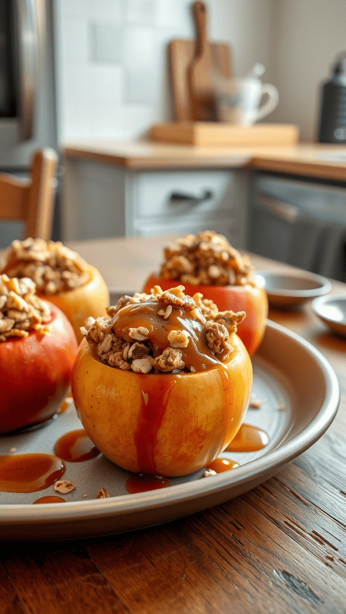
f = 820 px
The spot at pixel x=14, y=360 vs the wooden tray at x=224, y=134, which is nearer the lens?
Pretty sure it's the spot at pixel x=14, y=360.

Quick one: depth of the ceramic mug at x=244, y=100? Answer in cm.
About 168.9 cm from the camera.

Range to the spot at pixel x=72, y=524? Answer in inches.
Roughly 23.5 in.

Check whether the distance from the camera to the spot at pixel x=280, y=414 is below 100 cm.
yes

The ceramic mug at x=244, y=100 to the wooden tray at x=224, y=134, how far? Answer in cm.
Estimated: 10.0 cm.

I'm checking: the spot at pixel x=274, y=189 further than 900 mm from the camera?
yes

